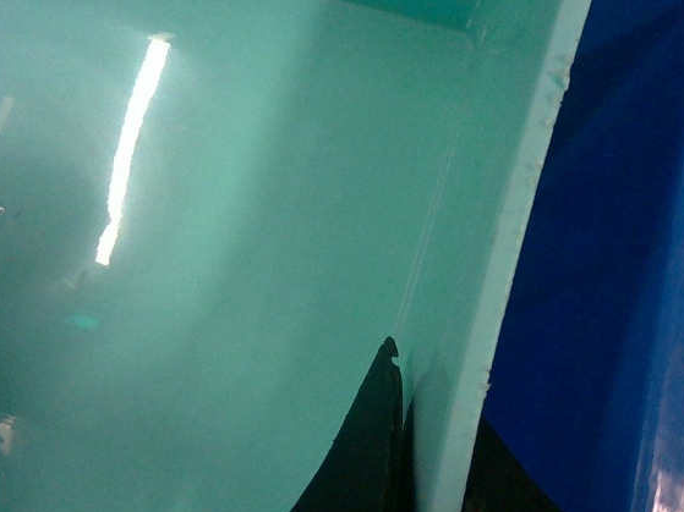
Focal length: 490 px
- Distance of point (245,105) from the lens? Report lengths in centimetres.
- 17.3 centimetres from the camera.
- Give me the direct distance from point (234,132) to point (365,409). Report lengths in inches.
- Roughly 4.9 inches.
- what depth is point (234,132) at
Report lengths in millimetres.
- Approximately 172 millimetres.
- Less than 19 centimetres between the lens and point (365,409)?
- Yes.
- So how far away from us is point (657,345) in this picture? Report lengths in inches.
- 3.9 inches.
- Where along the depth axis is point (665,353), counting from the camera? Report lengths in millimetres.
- Its depth is about 98 millimetres.
